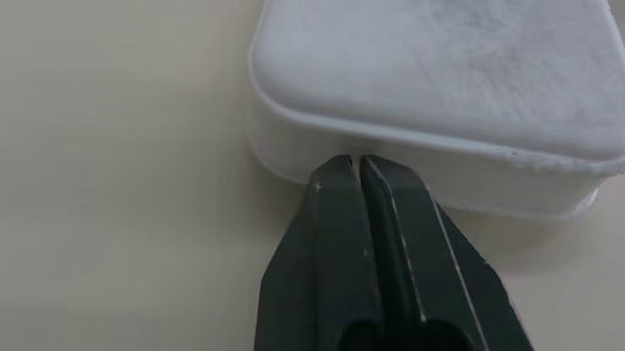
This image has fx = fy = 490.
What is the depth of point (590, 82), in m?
0.10
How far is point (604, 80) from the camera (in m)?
0.10
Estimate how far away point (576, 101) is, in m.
0.10
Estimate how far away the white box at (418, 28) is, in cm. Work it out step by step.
Physical span ≈ 8.1 cm
Edge pixels: (258, 28), (617, 28)
Apparent span = 617 - 258 = 359 px
Distance = focal length * physical span / apparent span = 490 * 8.1 / 359 = 11.1 cm
